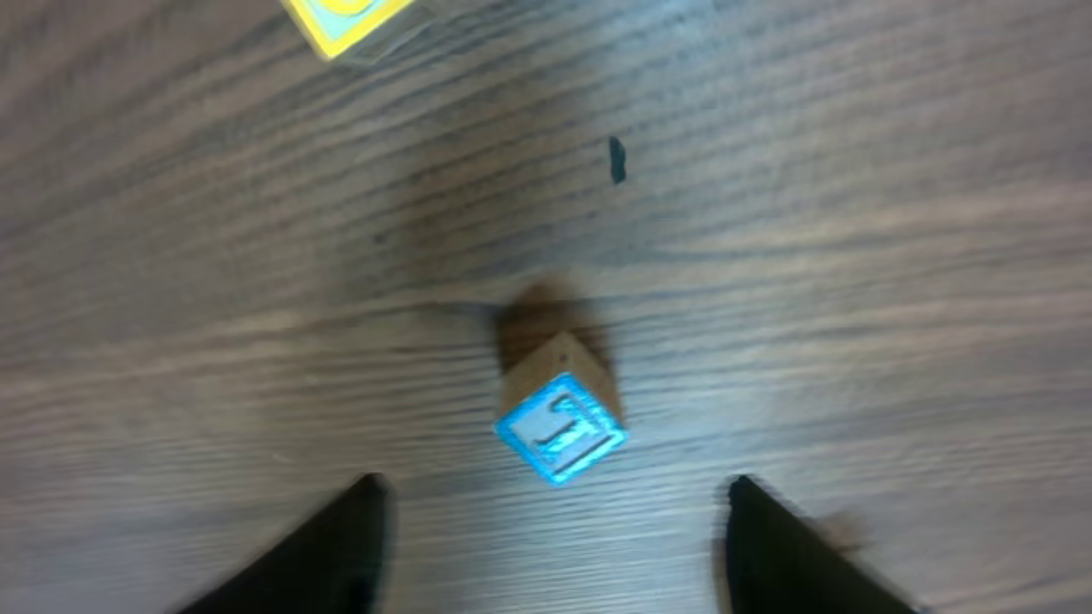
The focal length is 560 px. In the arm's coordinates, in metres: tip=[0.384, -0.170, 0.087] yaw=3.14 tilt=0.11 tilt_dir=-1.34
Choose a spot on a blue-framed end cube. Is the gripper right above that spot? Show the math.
Blue-framed end cube: at (563, 432)
Going straight down, the gripper lands at: (553, 315)
Error right in the picture ≈ 0.004 m
Error up in the picture ≈ -0.026 m
Picture right, in the arm's axes = (cos(yaw), sin(yaw)) = (cos(3.14), sin(3.14)) = (-1.000, 0.002)
Picture up, in the arm's axes = (-sin(yaw), cos(yaw)) = (-0.002, -1.000)
Move = error right × picture right + error up × picture up = 0.004 × (-1.000, 0.002) + (-0.026) × (-0.002, -1.000) = (-0.004, 0.026) m
New position = tip + move = (0.384, -0.170) + (-0.004, 0.026) = (0.380, -0.144) m
Distance to move = √((-0.004)² + 0.026²) = 0.026 m
Lined up (within 0.02 m)? 0.026 ≥ 0.02, so no
